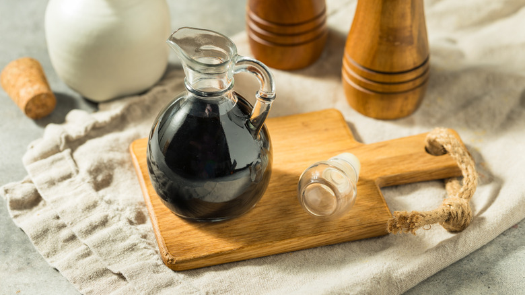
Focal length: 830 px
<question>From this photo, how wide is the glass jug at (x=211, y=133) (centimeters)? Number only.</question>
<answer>8.8</answer>
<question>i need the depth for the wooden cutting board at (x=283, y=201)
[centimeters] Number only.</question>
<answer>69.0</answer>
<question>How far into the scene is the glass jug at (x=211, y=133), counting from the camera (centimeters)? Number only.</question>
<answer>60.6</answer>
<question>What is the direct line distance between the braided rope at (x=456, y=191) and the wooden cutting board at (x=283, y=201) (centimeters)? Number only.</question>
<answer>15.2</answer>
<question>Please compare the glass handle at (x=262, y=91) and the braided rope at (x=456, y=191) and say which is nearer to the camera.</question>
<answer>glass handle</answer>
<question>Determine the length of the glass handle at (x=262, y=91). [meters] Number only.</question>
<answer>0.055</answer>
